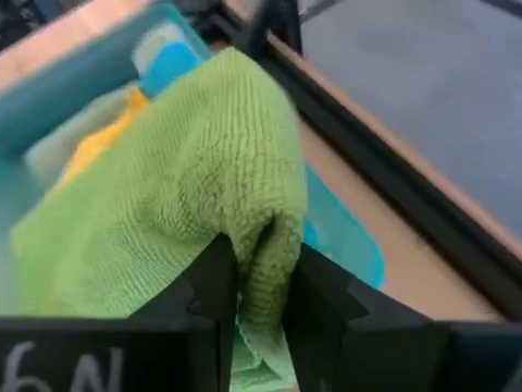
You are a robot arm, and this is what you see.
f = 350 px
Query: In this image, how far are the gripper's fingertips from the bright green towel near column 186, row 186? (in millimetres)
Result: 30 mm.
